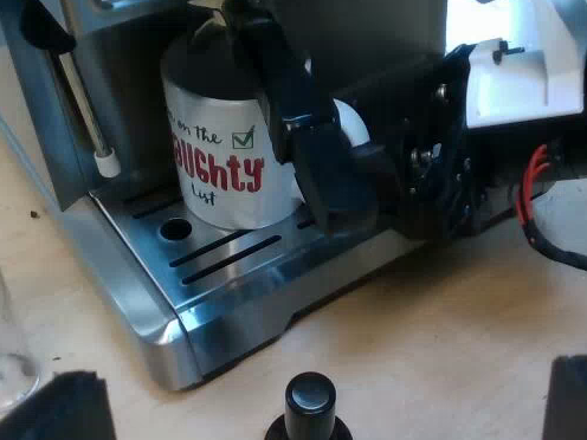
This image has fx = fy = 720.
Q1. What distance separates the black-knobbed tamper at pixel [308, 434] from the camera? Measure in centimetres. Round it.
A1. 35 centimetres or so.

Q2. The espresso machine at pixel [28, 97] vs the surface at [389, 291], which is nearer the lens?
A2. The espresso machine at pixel [28, 97], it seems.

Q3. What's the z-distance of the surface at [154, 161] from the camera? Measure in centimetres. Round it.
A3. 46 centimetres.

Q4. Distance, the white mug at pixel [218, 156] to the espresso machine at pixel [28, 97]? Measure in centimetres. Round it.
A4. About 11 centimetres.

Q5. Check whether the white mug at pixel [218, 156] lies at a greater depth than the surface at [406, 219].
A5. yes

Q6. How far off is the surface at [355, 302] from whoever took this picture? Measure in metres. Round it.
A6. 0.46 metres, roughly.

